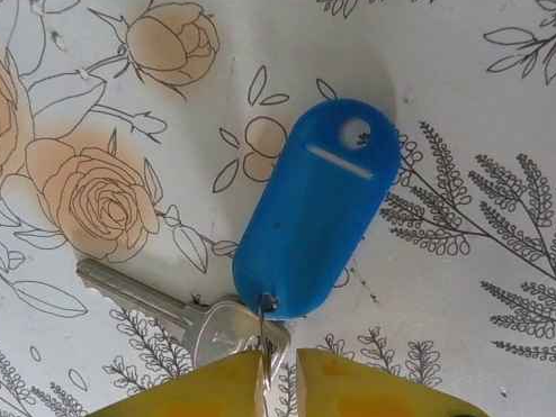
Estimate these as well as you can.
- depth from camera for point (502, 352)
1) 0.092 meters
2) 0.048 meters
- 1)
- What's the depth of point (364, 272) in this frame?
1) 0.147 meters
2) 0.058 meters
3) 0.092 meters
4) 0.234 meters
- 3)
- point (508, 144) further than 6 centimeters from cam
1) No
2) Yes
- 2)
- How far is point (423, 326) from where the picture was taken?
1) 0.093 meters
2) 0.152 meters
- 1)
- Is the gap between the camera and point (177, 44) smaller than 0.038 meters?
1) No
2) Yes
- 1)
